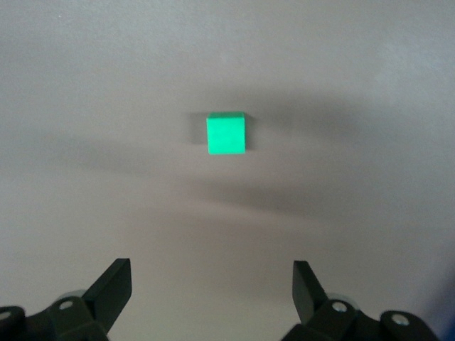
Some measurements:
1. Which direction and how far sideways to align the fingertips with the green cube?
right 0.6 centimetres
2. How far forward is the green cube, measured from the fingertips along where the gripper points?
9.5 centimetres
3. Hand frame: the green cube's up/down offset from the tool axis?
up 9.7 centimetres
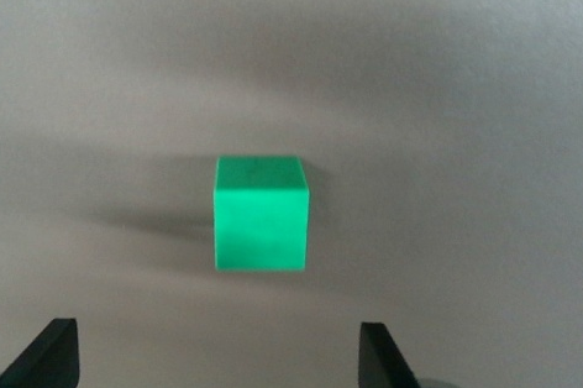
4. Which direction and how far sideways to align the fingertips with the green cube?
right 1.4 centimetres
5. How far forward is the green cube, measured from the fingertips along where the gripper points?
0.8 centimetres
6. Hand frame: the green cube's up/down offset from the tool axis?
up 5.3 centimetres
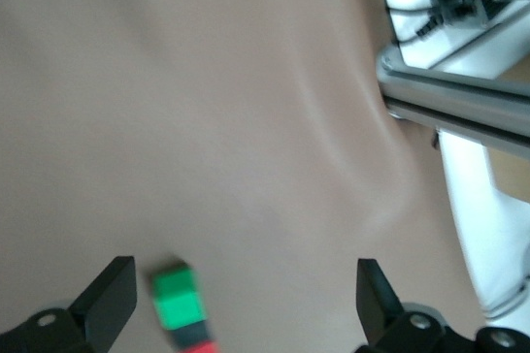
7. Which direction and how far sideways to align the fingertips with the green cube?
left 7.4 centimetres
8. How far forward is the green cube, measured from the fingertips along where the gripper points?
16.5 centimetres
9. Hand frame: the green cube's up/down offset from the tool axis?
down 10.0 centimetres
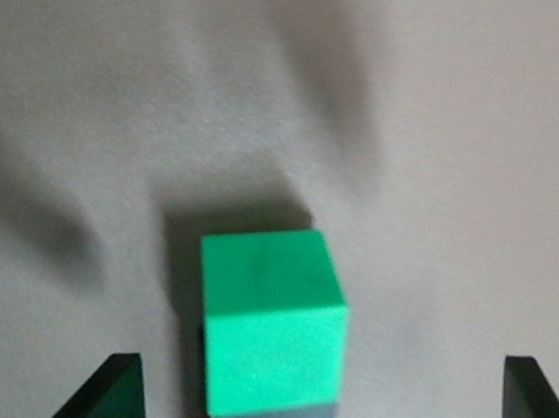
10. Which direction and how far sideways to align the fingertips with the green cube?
left 1.0 centimetres
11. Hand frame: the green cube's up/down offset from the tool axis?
up 3.1 centimetres
